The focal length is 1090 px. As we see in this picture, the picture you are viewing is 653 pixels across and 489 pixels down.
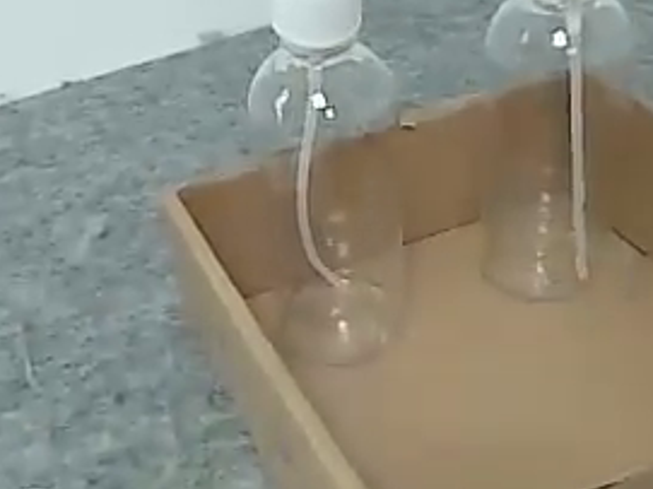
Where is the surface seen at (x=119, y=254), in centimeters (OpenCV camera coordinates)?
(-8.9, 0.4, 46.6)

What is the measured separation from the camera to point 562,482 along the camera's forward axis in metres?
0.354

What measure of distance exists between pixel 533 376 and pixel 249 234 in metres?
0.117

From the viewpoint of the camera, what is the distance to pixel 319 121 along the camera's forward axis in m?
0.352

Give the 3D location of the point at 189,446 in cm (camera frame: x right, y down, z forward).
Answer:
(-4.8, 7.1, 37.3)

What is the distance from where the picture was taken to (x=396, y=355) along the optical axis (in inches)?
15.99

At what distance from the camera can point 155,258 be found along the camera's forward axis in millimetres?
461

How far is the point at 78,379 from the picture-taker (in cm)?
40.6

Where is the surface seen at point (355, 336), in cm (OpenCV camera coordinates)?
(1.1, 3.4, 40.0)

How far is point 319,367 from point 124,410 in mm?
73

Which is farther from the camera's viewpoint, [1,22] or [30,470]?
[1,22]

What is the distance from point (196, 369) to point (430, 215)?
11.2 centimetres

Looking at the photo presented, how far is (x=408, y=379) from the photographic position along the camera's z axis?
39.7 centimetres

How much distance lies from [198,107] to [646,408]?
0.914ft

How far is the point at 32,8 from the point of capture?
0.567 m

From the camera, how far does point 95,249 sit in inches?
18.44

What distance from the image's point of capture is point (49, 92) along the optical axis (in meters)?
0.571

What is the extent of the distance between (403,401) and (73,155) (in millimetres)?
227

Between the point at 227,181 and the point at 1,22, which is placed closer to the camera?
the point at 227,181

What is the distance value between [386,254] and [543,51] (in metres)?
0.089
